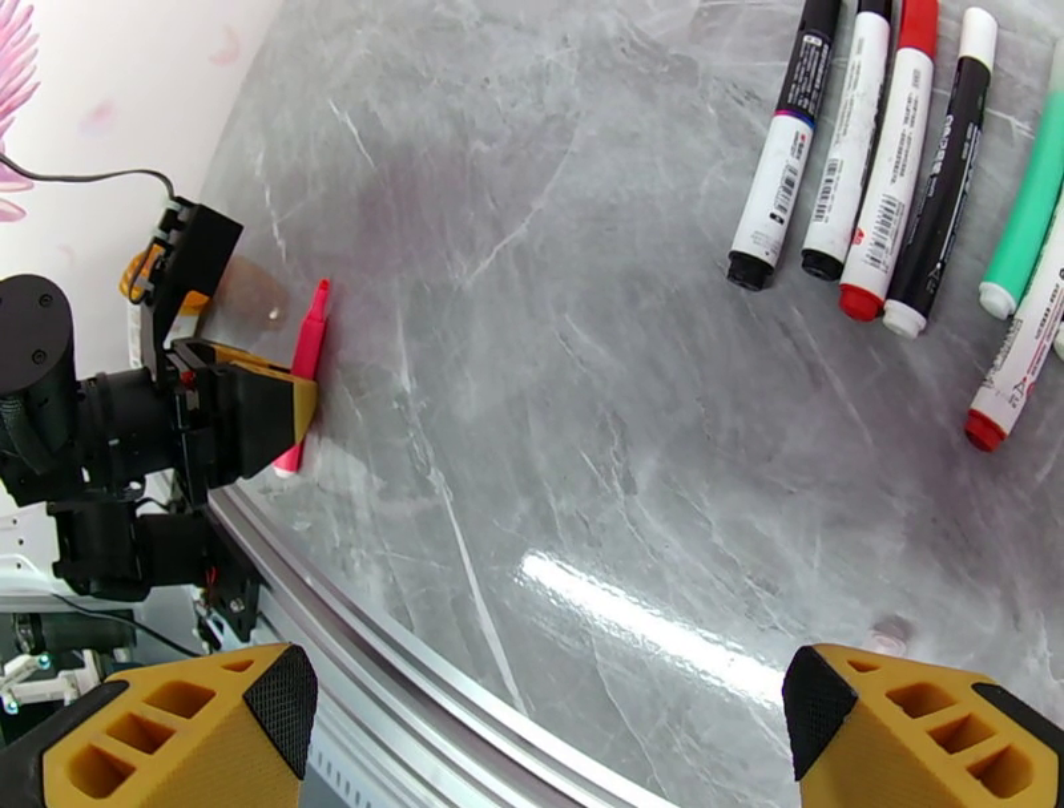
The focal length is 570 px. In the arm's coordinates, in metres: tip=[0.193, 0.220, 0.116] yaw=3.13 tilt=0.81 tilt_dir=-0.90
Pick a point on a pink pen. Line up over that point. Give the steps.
Pink pen: at (311, 332)
Spot straight below the gripper: (732, 579)
Error right in the image: about -0.232 m
Error up in the image: about 0.120 m
Image right, in the arm's axes = (cos(yaw), sin(yaw)) = (cos(3.13), sin(3.13)) = (-1.000, 0.012)
Image up, in the arm's axes = (-sin(yaw), cos(yaw)) = (-0.012, -1.000)
Move = error right * image right + error up * image up = -0.232 * (-1.000, 0.012) + 0.120 * (-0.012, -1.000) = (0.231, -0.123) m
New position = tip + move = (0.193, 0.220) + (0.231, -0.123) = (0.424, 0.097) m
Distance to move = sqrt(0.231^2 + (-0.123)^2) = 0.262 m
Lined up before moving (within 0.02 m)? 0.262 >= 0.02, so no
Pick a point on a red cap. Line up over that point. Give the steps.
Red cap: at (918, 35)
Spot straight below the gripper: (732, 579)
Error right in the image: about 0.102 m
Error up in the image: about 0.186 m
Image right, in the arm's axes = (cos(yaw), sin(yaw)) = (cos(3.13), sin(3.13)) = (-1.000, 0.012)
Image up, in the arm's axes = (-sin(yaw), cos(yaw)) = (-0.012, -1.000)
Move = error right * image right + error up * image up = 0.102 * (-1.000, 0.012) + 0.186 * (-0.012, -1.000) = (-0.104, -0.185) m
New position = tip + move = (0.193, 0.220) + (-0.104, -0.185) = (0.089, 0.035) m
Distance to move = sqrt((-0.104)^2 + (-0.185)^2) = 0.212 m
Lined up before moving (within 0.02 m)? 0.212 >= 0.02, so no
